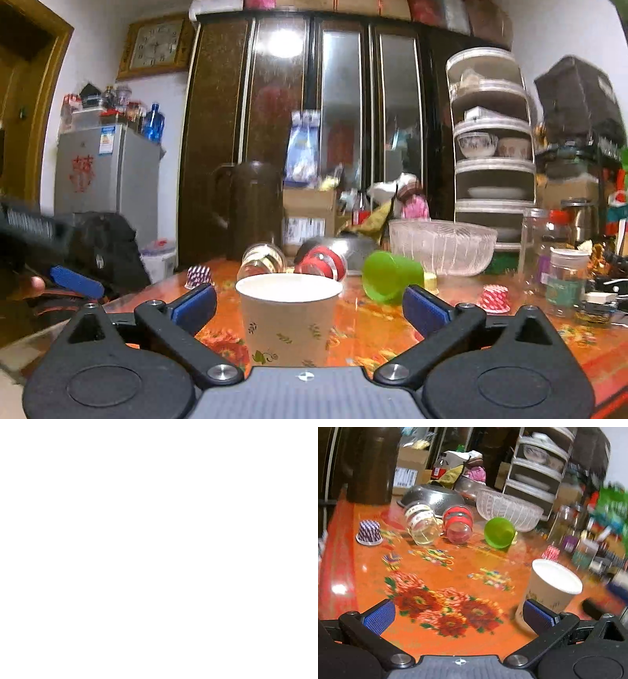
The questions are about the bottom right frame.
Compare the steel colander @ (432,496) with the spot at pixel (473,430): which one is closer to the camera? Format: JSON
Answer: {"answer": "steel colander @ (432,496)"}
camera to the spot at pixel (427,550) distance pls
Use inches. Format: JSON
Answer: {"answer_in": 13.9}
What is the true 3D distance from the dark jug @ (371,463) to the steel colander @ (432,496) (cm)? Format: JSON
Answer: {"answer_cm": 21.0}
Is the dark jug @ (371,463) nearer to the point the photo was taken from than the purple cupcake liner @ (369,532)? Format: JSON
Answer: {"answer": false}
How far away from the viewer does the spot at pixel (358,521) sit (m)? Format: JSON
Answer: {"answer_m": 0.380}
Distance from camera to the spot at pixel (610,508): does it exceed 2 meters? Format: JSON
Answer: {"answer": false}
